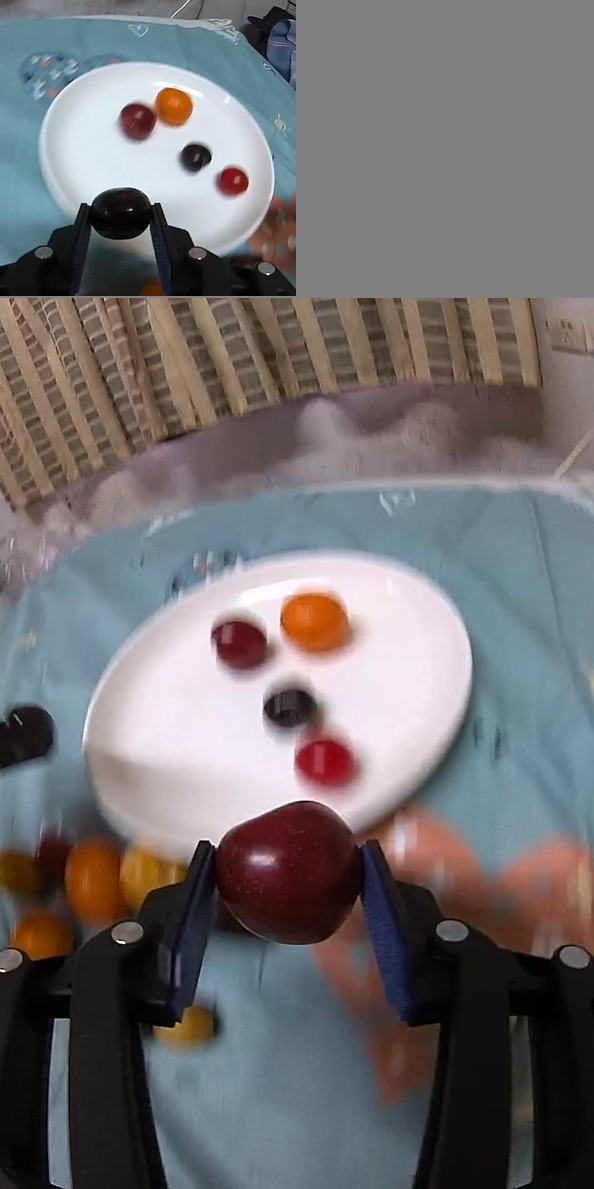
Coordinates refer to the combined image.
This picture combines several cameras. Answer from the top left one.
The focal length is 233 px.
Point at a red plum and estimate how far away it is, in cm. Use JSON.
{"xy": [137, 122], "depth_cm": 23.6}
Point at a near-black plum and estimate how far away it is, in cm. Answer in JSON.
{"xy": [195, 156], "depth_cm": 22.7}
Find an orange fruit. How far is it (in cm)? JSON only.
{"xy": [173, 105], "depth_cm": 25.6}
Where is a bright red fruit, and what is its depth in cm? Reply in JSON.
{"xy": [232, 180], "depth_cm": 21.1}
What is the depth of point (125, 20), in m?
0.46
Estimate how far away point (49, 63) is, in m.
0.32
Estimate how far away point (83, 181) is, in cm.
21.8
